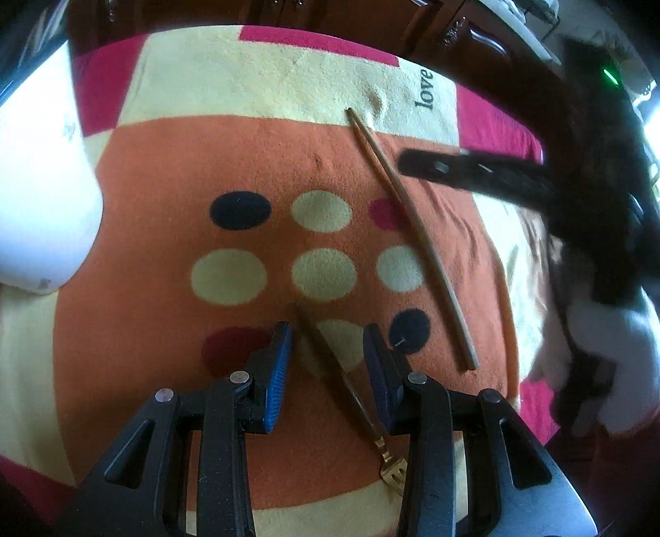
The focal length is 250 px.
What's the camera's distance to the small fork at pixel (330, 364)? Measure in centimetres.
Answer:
12.8 cm or so.
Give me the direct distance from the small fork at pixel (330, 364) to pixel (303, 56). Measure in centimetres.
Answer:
They're about 24.8 cm apart.
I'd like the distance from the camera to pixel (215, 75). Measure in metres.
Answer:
About 0.152 m from the camera.
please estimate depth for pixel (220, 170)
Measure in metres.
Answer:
Around 0.149 m.
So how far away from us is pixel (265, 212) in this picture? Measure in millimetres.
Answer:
Estimated at 148 mm.
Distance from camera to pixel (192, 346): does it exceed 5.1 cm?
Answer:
Yep.
